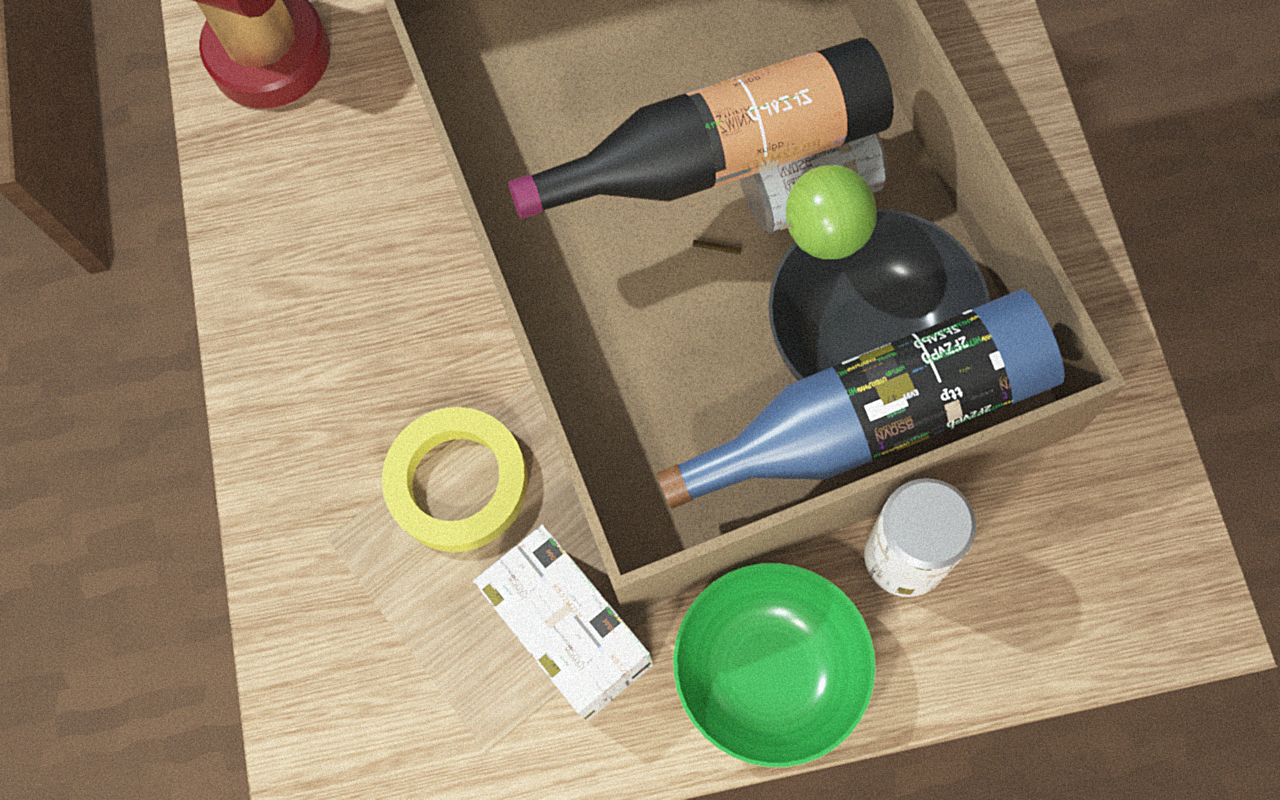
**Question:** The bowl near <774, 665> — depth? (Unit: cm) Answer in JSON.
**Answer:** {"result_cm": 102.3}

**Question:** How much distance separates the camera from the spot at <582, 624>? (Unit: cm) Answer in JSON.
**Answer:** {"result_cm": 96.7}

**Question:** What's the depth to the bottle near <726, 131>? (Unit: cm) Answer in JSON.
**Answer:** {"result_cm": 99.7}

